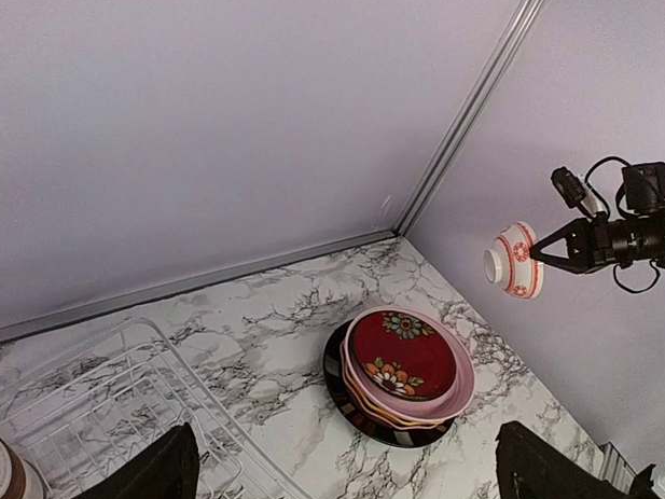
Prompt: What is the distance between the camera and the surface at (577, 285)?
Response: 60.3 centimetres

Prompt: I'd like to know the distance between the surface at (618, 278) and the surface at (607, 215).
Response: 28.3 centimetres

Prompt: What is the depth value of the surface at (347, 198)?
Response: 67.8 centimetres

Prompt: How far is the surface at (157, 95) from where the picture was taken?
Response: 32.5 centimetres

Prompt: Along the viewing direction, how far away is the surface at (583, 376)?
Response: 60.5 centimetres

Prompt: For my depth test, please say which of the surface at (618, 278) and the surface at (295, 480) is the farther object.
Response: the surface at (618, 278)

